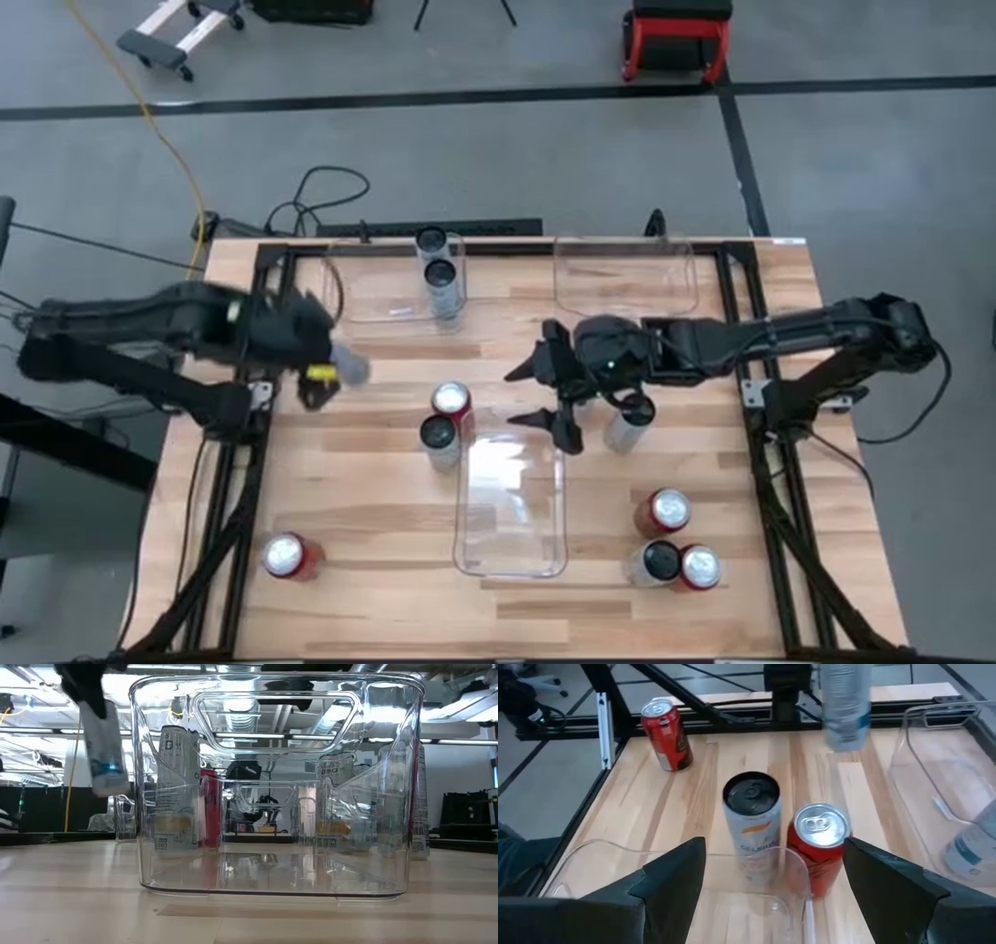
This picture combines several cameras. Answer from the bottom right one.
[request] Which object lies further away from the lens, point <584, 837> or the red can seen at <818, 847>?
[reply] Point <584, 837>
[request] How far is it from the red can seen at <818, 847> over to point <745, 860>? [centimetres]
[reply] 9.1 cm
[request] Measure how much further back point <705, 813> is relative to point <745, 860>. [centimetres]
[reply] 14.3 cm
